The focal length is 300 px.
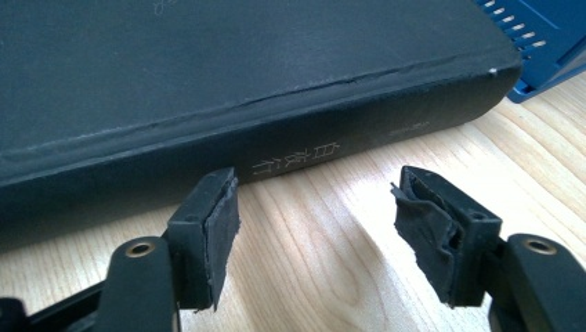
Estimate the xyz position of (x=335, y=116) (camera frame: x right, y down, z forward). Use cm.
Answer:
(1.5, -1.7, 10.1)

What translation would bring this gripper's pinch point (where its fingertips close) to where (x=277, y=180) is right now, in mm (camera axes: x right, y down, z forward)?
(-15, -3, 14)

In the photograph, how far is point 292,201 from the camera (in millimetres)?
122

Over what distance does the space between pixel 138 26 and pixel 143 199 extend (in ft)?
0.201

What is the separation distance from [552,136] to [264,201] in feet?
0.468

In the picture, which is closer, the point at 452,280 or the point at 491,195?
the point at 452,280

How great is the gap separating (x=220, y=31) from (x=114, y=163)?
59mm

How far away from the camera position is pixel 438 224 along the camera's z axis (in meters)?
0.075

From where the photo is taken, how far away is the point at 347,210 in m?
0.122

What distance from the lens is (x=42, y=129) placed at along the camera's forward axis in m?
0.086

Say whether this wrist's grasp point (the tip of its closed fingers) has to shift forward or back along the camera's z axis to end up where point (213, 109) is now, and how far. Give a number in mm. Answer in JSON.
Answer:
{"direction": "back", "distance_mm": 19}

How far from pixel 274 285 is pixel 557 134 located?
15.3 cm

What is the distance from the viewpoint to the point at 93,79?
95 millimetres

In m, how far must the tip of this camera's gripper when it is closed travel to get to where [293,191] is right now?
0.014

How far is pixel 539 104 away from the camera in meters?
0.153

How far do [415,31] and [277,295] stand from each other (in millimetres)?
111

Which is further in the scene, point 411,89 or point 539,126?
point 539,126

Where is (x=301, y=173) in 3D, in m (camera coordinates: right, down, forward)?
(0.004, 0.003, 0.128)

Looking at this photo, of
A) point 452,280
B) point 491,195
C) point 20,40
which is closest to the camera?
point 452,280

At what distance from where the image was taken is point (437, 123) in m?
0.126

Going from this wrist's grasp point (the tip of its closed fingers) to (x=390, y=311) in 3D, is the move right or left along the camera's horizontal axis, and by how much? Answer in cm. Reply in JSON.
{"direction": "right", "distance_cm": 2.6}

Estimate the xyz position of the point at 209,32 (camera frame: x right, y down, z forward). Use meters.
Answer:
(-0.030, -0.048, 0.107)

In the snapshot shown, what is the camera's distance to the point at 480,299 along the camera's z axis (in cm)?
7.2

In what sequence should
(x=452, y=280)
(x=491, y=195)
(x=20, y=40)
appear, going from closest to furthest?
(x=452, y=280), (x=20, y=40), (x=491, y=195)

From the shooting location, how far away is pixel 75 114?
89 millimetres

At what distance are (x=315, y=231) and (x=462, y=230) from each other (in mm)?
58

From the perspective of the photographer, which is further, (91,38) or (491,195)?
(491,195)
